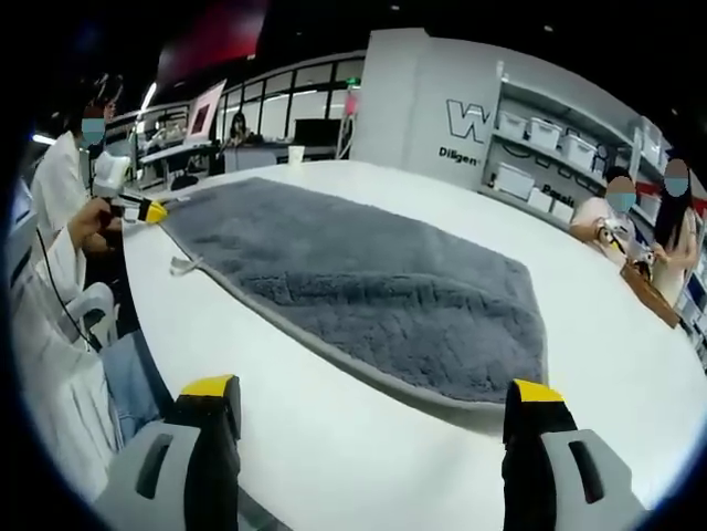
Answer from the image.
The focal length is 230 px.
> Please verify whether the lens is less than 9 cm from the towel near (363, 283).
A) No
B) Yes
A
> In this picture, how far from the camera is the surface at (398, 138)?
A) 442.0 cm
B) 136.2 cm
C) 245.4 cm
C
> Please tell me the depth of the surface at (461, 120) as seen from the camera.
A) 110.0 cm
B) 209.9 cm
B
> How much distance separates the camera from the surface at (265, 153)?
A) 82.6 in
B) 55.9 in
A
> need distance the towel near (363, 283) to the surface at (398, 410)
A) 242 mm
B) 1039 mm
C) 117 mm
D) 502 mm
C
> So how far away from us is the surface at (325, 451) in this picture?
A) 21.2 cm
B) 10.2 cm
B
